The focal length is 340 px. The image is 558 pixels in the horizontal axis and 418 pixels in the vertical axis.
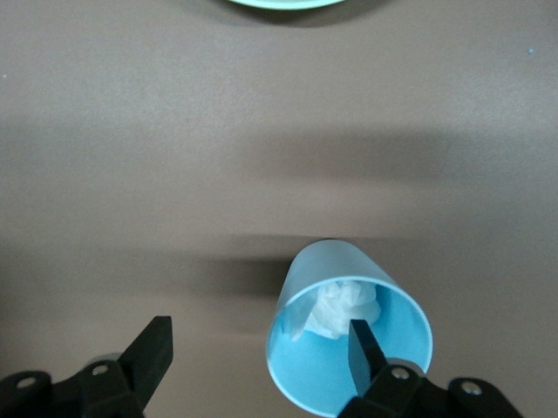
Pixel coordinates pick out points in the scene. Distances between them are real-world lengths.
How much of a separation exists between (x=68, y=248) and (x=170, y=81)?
0.137 metres

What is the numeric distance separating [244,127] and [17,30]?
0.481 ft

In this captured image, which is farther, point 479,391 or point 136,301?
point 136,301

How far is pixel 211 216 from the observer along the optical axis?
0.745ft

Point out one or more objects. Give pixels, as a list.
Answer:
- cup [345, 348]

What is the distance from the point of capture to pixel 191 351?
253mm

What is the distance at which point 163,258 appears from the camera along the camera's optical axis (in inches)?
9.26

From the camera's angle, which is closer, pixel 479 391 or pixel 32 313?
pixel 479 391

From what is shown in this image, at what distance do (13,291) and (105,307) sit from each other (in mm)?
68

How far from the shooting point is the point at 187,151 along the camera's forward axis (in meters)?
0.217

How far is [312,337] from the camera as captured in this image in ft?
0.687

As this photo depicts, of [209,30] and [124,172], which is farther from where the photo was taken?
[124,172]

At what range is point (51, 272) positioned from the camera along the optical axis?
9.45 inches

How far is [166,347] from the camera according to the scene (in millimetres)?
147

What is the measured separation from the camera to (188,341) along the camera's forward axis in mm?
251

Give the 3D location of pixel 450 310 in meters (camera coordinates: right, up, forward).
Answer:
(0.120, -0.070, 0.240)

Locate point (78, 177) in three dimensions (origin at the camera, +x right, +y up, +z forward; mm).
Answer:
(-135, 24, 223)

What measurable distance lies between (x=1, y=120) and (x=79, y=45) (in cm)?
7.2
